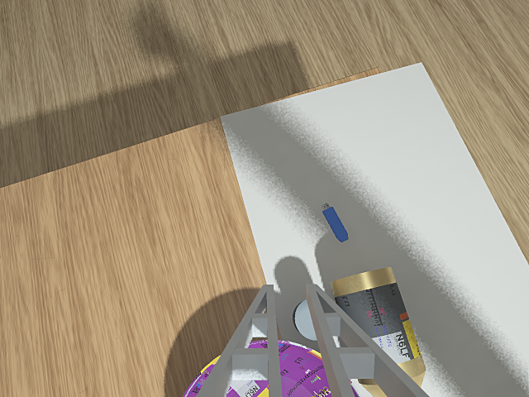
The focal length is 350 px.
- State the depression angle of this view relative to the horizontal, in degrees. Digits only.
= 72
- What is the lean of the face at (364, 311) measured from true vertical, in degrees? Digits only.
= 66
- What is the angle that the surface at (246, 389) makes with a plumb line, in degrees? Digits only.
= 90
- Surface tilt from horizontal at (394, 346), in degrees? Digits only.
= 5
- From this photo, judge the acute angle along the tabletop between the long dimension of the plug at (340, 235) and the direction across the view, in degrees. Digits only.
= 65
